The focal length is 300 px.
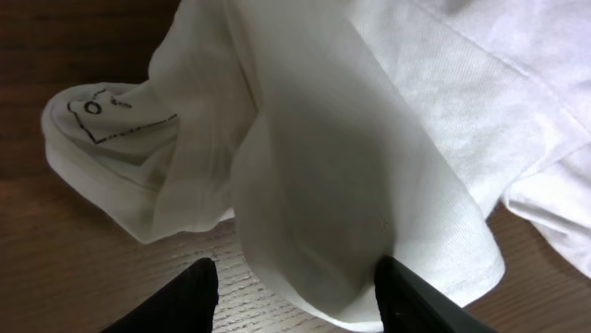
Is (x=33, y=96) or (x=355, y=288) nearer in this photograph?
(x=355, y=288)

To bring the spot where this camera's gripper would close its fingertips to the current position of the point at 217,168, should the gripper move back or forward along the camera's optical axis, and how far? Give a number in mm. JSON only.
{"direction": "forward", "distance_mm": 26}

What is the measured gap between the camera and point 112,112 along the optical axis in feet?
0.352

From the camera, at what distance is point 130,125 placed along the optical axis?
0.112m

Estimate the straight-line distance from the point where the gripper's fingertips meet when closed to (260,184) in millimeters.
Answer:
30

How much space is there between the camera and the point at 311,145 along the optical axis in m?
0.089

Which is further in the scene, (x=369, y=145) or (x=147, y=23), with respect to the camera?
(x=147, y=23)

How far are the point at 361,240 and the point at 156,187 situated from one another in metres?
0.082

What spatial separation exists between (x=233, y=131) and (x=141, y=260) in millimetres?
70

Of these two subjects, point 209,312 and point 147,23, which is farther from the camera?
point 147,23

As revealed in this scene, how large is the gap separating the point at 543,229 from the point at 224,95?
0.681 feet

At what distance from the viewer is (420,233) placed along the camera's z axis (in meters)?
0.092

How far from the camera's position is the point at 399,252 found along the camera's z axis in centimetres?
9.1

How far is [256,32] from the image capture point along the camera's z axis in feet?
0.280

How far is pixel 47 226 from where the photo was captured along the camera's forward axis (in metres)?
0.120

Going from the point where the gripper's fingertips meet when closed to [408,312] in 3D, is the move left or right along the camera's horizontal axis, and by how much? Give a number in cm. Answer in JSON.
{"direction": "right", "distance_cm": 2.7}

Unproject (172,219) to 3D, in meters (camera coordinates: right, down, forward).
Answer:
(-0.052, 0.022, 0.123)

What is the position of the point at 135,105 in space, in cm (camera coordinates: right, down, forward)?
(-6.0, -2.2, 11.0)

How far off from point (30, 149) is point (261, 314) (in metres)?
0.122

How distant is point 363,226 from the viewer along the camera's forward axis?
0.293 ft

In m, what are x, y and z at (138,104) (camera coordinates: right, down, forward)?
(-0.059, -0.023, 0.111)

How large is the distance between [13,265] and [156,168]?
6.8 cm

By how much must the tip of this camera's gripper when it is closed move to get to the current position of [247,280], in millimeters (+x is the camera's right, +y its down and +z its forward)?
(-24, 21, 47)

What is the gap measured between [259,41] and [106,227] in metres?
0.101

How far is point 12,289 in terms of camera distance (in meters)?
0.117
